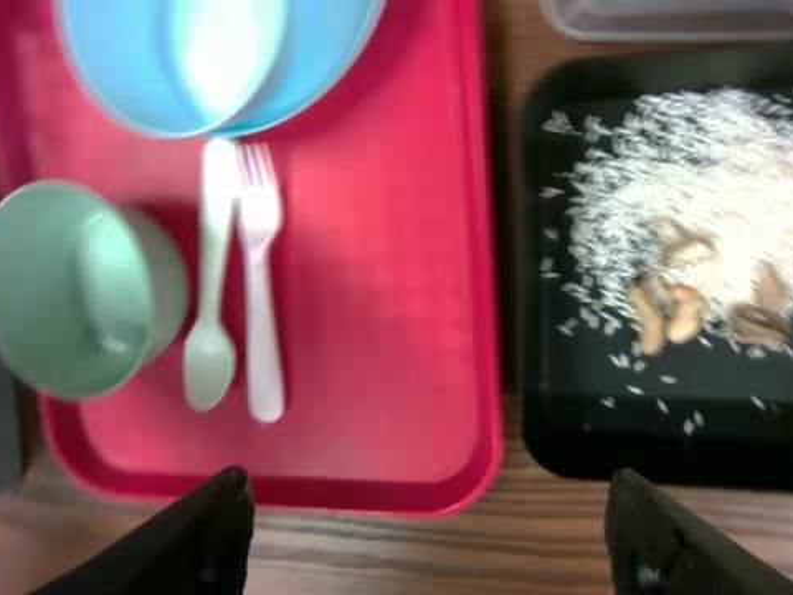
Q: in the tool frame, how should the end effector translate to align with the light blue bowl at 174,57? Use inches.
5.7 left, 2.7 up

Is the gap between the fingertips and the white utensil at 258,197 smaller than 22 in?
Yep.

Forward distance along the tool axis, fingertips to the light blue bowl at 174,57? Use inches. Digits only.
10.0

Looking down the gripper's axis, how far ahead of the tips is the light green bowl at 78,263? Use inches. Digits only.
9.5

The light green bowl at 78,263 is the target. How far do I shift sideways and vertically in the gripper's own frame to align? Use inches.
8.8 left, 2.0 down

